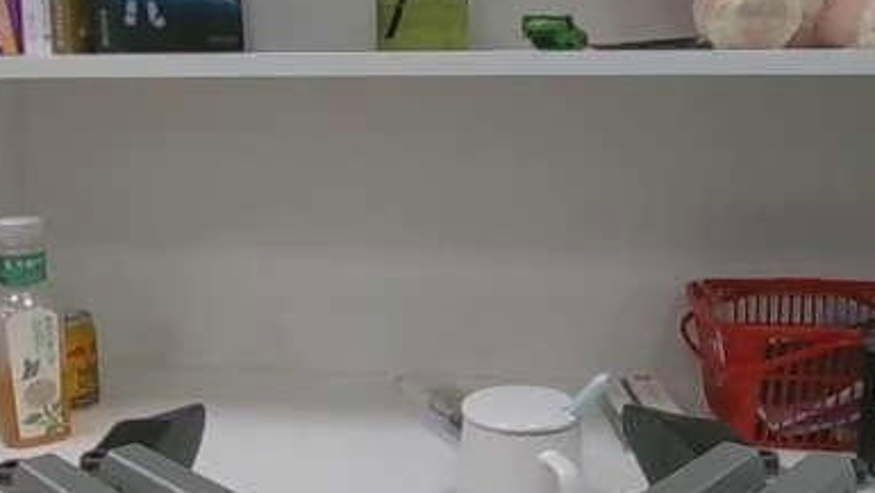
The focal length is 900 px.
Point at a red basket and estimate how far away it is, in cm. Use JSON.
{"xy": [778, 346], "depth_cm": 75.1}
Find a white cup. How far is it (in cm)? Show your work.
Location: (519, 430)
Endpoints: (462, 441), (580, 441)
Size in pixels = 580 - 462 = 118 px
Real size: about 8.1 cm
Distance from the camera = focal length * real size / size in pixels = 900 * 8.1 / 118 = 61.8 cm
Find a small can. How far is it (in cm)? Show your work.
Location: (80, 335)
Endpoints: (80, 310), (80, 405)
Size in pixels = 405 - 310 = 95 px
Real size: about 9.4 cm
Distance from the camera = focal length * real size / size in pixels = 900 * 9.4 / 95 = 89.1 cm
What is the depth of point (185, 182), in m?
0.973
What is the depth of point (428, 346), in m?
0.970
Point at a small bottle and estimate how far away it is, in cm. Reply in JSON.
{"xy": [26, 319], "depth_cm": 77.4}
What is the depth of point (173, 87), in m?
0.956
